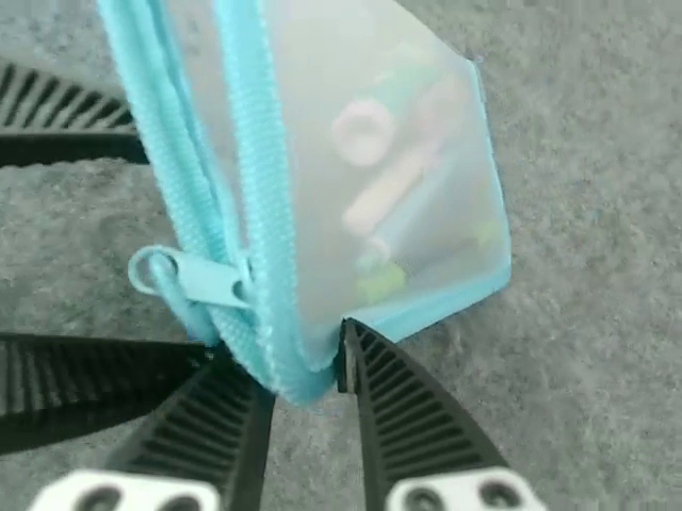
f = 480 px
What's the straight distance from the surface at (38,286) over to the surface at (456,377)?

20.7 centimeters

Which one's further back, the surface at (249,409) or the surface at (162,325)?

the surface at (162,325)

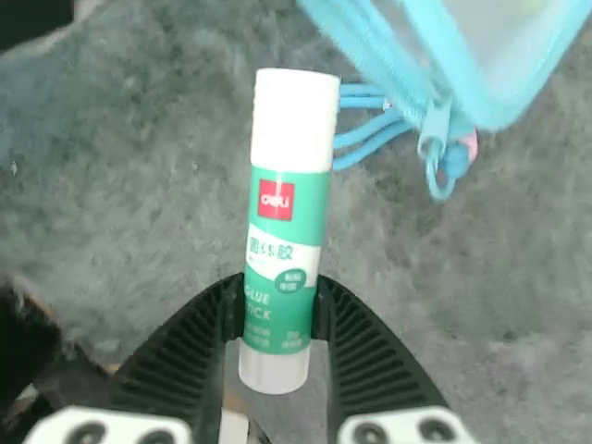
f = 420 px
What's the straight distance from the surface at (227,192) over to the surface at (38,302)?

12.8 centimeters

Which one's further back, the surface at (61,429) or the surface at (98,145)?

the surface at (98,145)

